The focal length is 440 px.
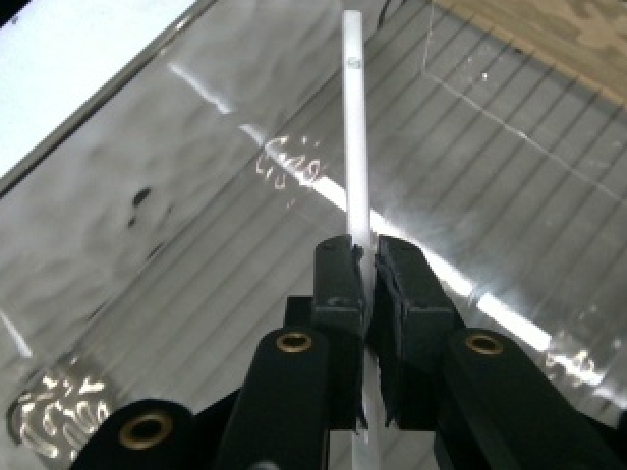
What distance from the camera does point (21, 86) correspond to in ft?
0.676

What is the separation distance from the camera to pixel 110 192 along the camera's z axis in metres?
0.132

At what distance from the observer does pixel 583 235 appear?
0.158 m

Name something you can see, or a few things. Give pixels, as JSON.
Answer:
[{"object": "thin white chopstick", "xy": [355, 116]}]

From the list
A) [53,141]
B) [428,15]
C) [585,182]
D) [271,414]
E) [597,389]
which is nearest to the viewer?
[271,414]

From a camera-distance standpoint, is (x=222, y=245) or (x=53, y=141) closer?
(x=53, y=141)

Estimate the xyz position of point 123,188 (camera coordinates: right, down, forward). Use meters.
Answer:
(-0.058, -0.014, 0.135)

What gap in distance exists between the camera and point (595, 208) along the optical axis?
0.161 meters

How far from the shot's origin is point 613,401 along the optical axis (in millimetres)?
142

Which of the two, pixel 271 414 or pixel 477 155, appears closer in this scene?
pixel 271 414

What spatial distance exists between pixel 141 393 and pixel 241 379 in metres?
0.037

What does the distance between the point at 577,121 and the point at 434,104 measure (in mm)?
55

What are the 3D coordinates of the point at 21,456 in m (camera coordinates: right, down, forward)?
(-0.103, 0.078, 0.155)

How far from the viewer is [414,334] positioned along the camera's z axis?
7.3 cm

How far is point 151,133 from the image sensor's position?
0.425 ft

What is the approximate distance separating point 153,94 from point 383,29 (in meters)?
0.115

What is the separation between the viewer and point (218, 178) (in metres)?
0.172

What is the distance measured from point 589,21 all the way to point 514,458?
178 millimetres
